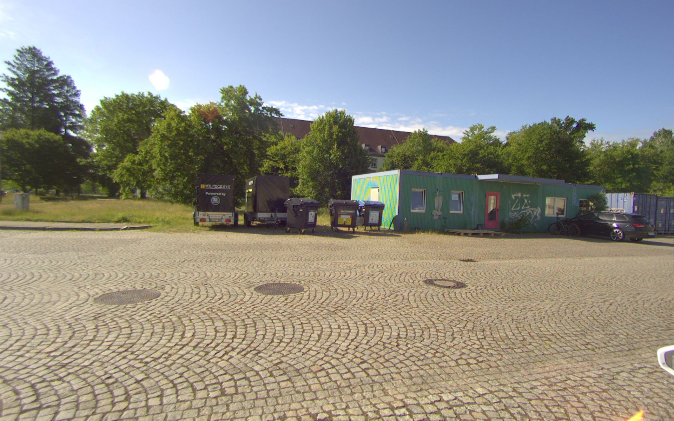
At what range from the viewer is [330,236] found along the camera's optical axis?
534 inches

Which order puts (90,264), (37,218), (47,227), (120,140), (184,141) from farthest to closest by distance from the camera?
(120,140) > (184,141) > (37,218) > (47,227) > (90,264)

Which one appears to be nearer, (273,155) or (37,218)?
(37,218)

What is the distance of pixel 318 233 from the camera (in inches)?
573

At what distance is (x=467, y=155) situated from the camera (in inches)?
1641

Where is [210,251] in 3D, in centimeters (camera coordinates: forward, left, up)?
(942, 353, -100)

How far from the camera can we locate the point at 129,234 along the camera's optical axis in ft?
40.1

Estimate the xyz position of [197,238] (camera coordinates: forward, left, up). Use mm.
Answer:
(11794, 4847, -837)

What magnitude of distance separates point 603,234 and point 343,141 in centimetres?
3223

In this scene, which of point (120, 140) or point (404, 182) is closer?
point (404, 182)

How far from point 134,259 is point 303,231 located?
7.70 meters

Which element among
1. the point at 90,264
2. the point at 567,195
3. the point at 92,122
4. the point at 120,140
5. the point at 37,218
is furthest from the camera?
the point at 92,122

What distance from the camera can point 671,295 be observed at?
6.41 metres

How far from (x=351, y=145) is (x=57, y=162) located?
169ft

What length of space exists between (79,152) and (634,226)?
307 ft

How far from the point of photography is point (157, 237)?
38.6 feet

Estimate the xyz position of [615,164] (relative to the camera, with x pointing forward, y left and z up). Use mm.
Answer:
(54414, -43445, 7386)

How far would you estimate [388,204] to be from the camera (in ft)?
59.3

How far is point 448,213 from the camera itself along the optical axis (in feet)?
61.2

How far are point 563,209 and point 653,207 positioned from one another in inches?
330

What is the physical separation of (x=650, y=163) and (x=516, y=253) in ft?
240

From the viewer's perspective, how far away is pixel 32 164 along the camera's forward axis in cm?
5955

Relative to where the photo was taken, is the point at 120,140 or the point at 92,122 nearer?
the point at 120,140
